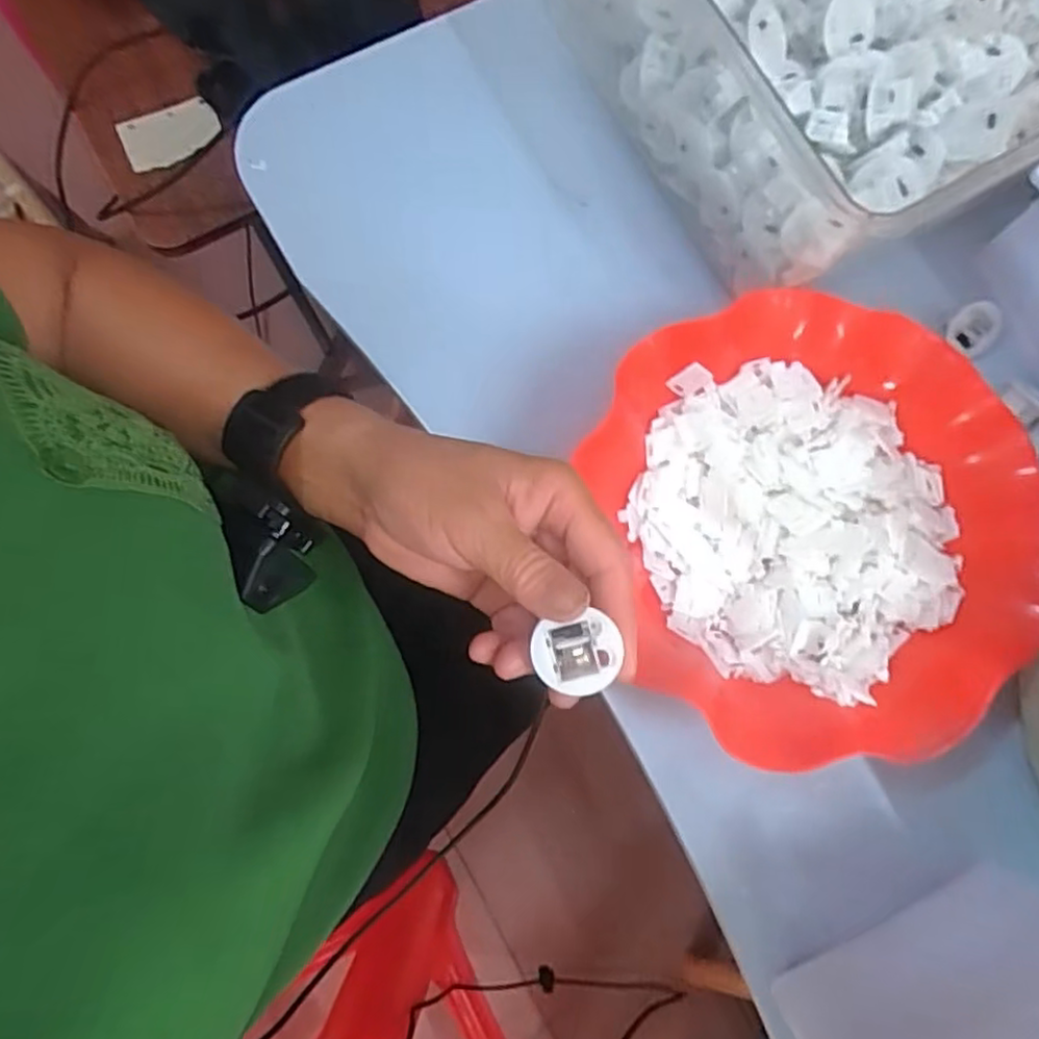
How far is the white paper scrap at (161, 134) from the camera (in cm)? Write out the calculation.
Edges: (123, 152), (219, 120)
Real size ≈ 9.0 cm
Size in pixels = √((219 - 123)² + (152 - 120)²) = 101 px
Focal length ≈ 700 px
Depth = focal length × real size / size in pixels = 700 × 9.0 / 101 = 62.4 cm
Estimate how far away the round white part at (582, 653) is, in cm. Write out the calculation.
Edges: (529, 653), (624, 653)
Real size ≈ 3.5 cm
Size in pixels = 624 - 529 = 95 px
Depth = focal length × real size / size in pixels = 700 × 3.5 / 95 = 25.8 cm
